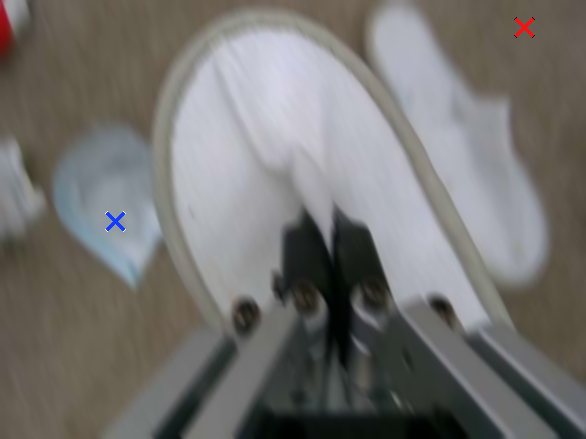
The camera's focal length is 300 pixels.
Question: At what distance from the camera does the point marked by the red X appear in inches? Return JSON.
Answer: {"value_in": 14.6}

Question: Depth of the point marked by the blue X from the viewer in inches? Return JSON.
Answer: {"value_in": 10.4}

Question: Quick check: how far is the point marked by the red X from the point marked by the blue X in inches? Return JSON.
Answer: {"value_in": 19.5}

